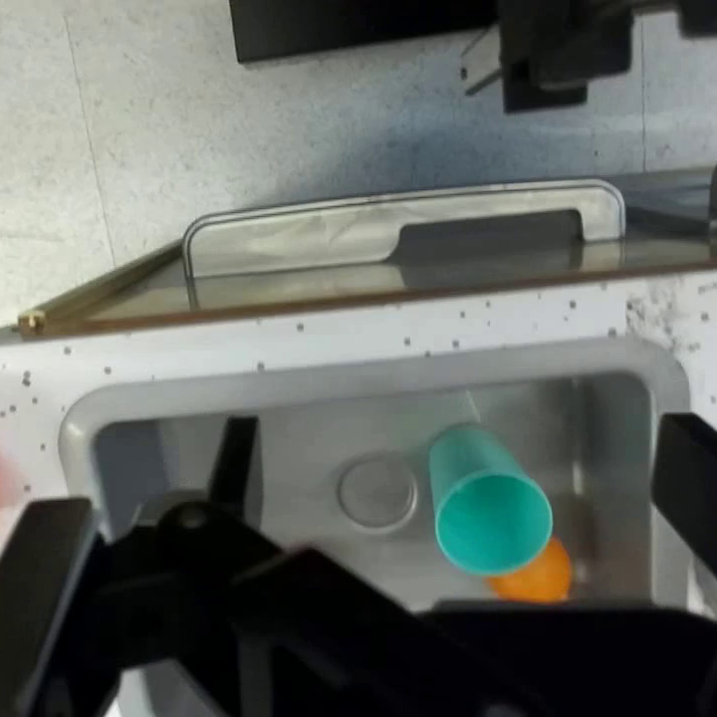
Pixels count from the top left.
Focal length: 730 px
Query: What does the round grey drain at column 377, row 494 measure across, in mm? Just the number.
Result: 43
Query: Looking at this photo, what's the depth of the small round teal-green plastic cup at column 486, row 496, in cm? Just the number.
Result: 31.8
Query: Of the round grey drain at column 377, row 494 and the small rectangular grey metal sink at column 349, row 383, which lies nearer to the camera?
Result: small rectangular grey metal sink
